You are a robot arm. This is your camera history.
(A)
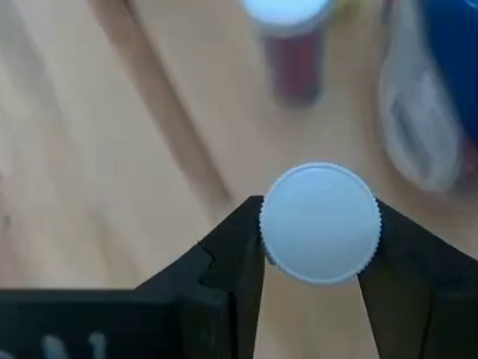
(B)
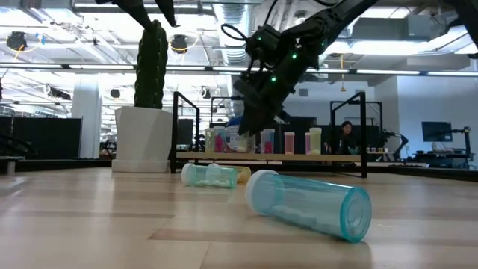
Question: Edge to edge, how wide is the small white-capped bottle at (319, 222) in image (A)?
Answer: ~2.5 cm

